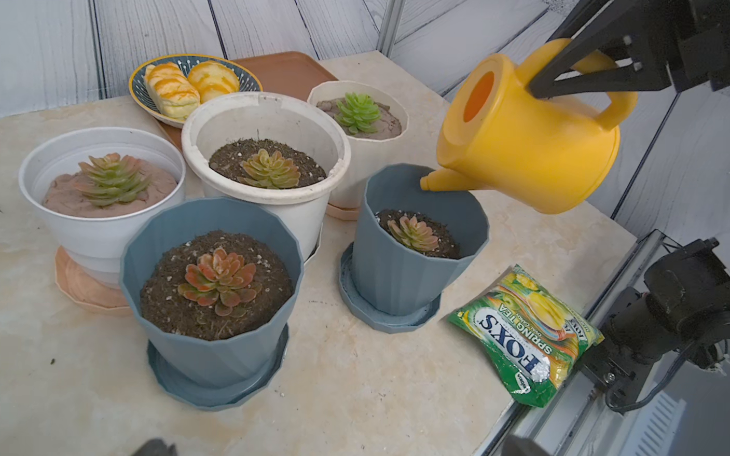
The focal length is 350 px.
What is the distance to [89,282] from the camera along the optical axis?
0.324 meters

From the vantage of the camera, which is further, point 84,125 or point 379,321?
point 84,125

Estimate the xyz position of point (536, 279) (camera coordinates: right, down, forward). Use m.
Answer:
(0.247, 0.073, 0.541)

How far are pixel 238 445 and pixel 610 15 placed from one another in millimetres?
399

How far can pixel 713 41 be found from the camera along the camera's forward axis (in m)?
0.217

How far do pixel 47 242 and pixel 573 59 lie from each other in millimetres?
518

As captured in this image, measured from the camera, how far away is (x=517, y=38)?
0.787 meters

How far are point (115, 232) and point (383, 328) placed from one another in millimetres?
283

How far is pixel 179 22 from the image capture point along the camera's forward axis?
0.575m

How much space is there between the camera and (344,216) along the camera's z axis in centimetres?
50.1

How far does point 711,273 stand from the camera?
1.304 ft

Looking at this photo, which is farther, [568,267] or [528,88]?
[568,267]

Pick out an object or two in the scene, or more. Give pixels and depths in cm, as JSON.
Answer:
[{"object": "yellow plastic watering can", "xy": [524, 137], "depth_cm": 29.6}, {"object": "small grey-blue faceted plastic pot", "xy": [411, 265], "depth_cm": 33.0}, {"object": "pink-green succulent", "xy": [412, 232], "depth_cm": 38.9}]

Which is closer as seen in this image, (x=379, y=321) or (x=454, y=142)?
(x=454, y=142)

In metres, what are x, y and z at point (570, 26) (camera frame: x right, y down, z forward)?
(0.139, -0.129, 0.268)

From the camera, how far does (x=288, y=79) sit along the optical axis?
0.711 meters

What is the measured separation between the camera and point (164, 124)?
523 millimetres

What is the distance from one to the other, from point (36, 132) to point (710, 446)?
0.934 metres
